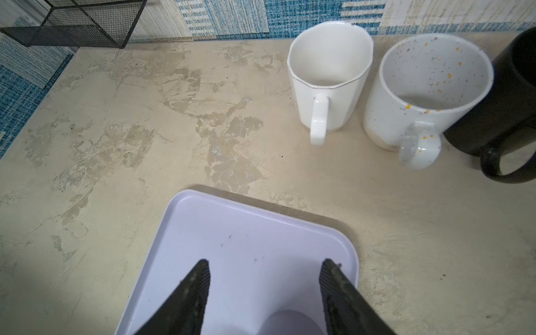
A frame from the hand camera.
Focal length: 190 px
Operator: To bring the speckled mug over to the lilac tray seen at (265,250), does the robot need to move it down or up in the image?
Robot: down
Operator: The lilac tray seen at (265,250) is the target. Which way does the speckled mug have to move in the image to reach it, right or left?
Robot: left
